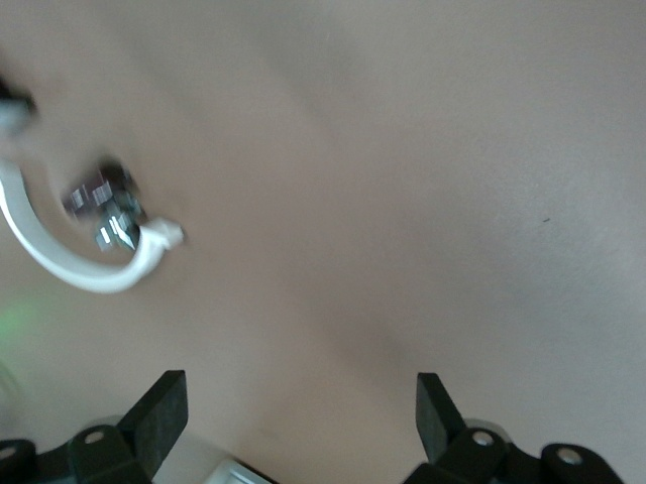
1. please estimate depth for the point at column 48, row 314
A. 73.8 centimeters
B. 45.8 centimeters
B
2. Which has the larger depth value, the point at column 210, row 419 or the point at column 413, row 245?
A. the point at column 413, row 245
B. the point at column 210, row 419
B
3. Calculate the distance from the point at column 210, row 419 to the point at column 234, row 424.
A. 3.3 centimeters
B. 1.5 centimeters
A
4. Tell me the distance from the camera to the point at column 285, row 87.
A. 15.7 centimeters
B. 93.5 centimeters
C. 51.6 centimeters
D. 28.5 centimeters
D
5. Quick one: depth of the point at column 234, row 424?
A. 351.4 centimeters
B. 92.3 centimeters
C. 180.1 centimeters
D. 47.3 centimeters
D
